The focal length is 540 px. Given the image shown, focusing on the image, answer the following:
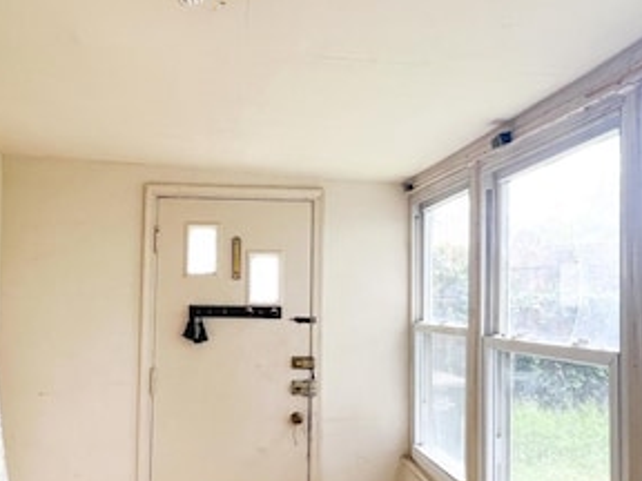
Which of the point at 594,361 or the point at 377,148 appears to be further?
the point at 377,148

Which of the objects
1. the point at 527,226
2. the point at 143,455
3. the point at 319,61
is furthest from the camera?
the point at 143,455

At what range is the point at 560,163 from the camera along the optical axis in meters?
1.96

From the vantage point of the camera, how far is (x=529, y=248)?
206 centimetres

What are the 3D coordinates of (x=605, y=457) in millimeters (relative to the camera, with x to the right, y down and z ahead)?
(752, 606, 1556)

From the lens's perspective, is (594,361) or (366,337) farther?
(366,337)

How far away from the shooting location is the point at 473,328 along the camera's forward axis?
7.34 ft

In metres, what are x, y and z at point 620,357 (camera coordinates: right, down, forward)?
(0.74, 0.31, 1.49)

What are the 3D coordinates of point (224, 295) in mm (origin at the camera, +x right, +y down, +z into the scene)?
(-523, 291, 2693)

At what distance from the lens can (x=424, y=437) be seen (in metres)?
2.75

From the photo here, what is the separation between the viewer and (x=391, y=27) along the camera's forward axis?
1431mm

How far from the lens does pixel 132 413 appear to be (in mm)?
2507

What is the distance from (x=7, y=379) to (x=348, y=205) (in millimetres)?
1955

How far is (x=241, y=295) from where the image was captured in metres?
2.71

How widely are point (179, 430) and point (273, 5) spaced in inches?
80.8

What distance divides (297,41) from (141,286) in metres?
1.59

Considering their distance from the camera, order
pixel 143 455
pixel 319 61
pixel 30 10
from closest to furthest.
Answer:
1. pixel 30 10
2. pixel 319 61
3. pixel 143 455

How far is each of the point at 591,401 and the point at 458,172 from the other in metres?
1.16

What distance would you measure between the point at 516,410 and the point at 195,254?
160 centimetres

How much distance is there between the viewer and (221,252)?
2722 millimetres

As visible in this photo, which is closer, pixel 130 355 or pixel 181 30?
pixel 181 30

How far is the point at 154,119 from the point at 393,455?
2.04 meters

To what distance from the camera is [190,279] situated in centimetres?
266
